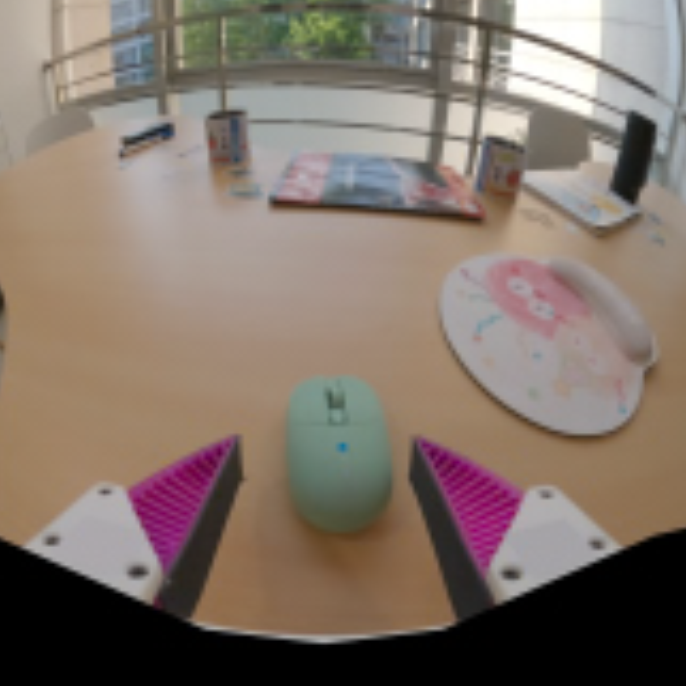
**Question:** Range to the pale green computer mouse @ (x=343, y=453) (millimeters)? Roughly is fine.
**Answer:** 187 millimetres

**Question:** how far is it the pale green computer mouse @ (x=343, y=453) to the laptop @ (x=598, y=189)
Answer in millimeters. Roughly is fine.
**Answer:** 759 millimetres

**Question:** Can you tell how far the round mouse mat @ (x=543, y=334) is from the camera (millimeters)? Roughly is fine.
**Answer:** 298 millimetres

